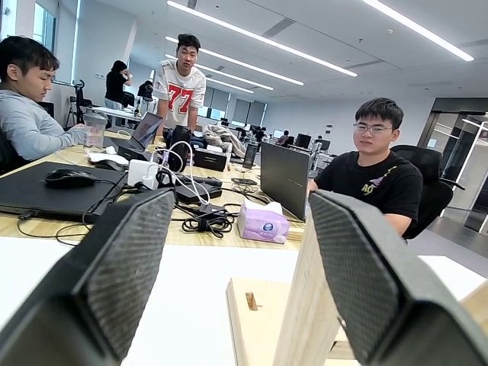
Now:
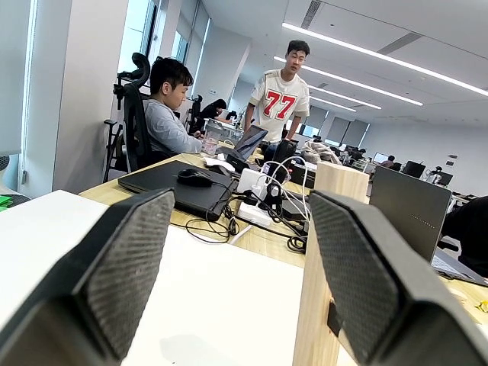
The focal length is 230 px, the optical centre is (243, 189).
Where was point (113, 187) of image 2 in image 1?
out of view
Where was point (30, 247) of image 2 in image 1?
out of view
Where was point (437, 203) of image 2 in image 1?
[303, 166]
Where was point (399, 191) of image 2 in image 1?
[279, 162]
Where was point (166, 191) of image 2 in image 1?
on the gripper
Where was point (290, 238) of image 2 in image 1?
[184, 221]
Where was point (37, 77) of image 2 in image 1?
out of view
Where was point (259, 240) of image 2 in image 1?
hidden
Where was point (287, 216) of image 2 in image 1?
[186, 200]
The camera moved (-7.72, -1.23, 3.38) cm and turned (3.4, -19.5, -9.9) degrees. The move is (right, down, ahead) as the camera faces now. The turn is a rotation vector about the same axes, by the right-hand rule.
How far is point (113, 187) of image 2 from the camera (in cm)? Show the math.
Same point in image 1: out of view, so can't triangulate
Depth ≈ 59.1 cm
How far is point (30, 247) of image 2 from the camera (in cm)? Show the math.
Same point in image 1: out of view, so can't triangulate
Depth ≈ 32.7 cm
